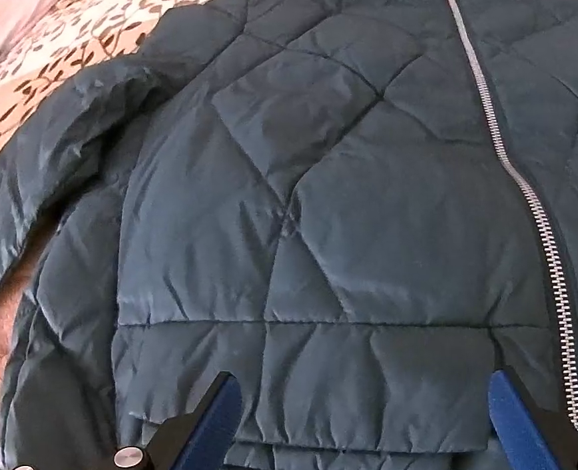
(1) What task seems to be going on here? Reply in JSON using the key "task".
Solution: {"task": "handling a jacket that is laid out flat, possibly to fold it"}
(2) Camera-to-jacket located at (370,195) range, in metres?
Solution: 0.174 m
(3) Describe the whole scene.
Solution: A dark blue quilted jacket is laid out and fills most of the view, with a silver zipper on the right and a sleeve on the left. Part of a patterned surface shows at the top left. Two blue gripper fingers reach in from the bottom edge.
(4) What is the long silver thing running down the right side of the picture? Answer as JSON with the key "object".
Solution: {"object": "zipper"}
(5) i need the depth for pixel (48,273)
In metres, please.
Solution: 0.200 m
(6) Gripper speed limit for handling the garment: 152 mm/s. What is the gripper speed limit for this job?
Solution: 152 mm/s
